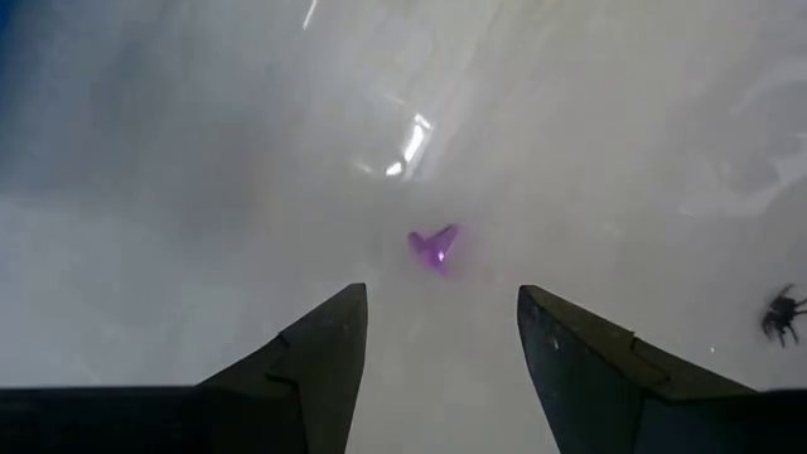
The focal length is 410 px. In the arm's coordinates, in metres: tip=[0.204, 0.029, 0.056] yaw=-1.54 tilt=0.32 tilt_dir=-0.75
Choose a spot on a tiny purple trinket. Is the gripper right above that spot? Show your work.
Tiny purple trinket: pixel (433, 246)
Where the gripper would land: (398, 259)
Offset right in the image ≈ 0.015 m
Offset up in the image ≈ 0.005 m
Image right, in the arm's axes = (cos(yaw), sin(yaw)) = (cos(-1.54), sin(-1.54)) = (0.031, -1.000)
Image up, in the arm's axes = (-sin(yaw), cos(yaw)) = (1.000, 0.031)
Move = offset right * image right + offset up * image up = 0.015 * (0.031, -1.000) + 0.005 * (1.000, 0.031) = (0.005, -0.015) m
New position = tip + move = (0.204, 0.029) + (0.005, -0.015) = (0.209, 0.014) m
Distance to move = sqrt(0.005^2 + (-0.015)^2) = 0.016 m
Lined up (within 0.02 m)? 0.016 < 0.02, so yes
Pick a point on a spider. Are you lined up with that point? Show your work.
Spider: pixel (779, 314)
Where the gripper would land: (398, 259)
Offset right in the image ≈ 0.220 m
Offset up in the image ≈ -0.044 m
Image right, in the arm's axes = (cos(yaw), sin(yaw)) = (cos(-1.54), sin(-1.54)) = (0.031, -1.000)
Image up, in the arm's axes = (-sin(yaw), cos(yaw)) = (1.000, 0.031)
Move = offset right * image right + offset up * image up = 0.220 * (0.031, -1.000) + (-0.044) * (1.000, 0.031) = (-0.037, -0.221) m
New position = tip + move = (0.204, 0.029) + (-0.037, -0.221) = (0.167, -0.192) m
Distance to move = sqrt((-0.037)^2 + (-0.221)^2) = 0.224 m
Lined up (within 0.02 m)? 0.224 >= 0.02, so no
